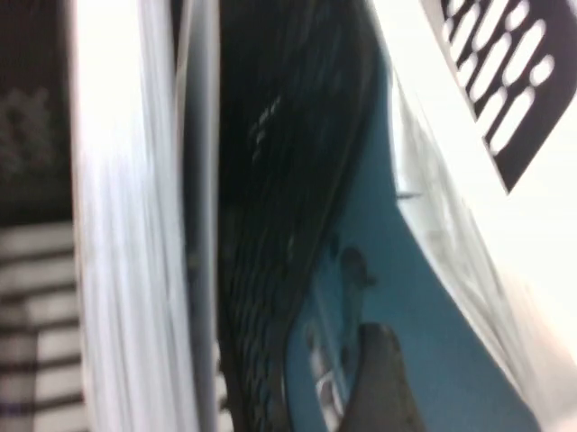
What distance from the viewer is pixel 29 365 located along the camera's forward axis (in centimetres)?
35.3

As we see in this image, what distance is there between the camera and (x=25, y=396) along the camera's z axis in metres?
0.345

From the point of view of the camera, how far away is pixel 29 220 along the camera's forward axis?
0.395m

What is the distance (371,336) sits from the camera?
10.7 cm

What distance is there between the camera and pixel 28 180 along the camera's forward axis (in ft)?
1.321

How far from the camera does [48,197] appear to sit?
0.404 metres

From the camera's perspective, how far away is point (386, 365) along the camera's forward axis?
0.092m

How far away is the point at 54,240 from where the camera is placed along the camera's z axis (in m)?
0.394
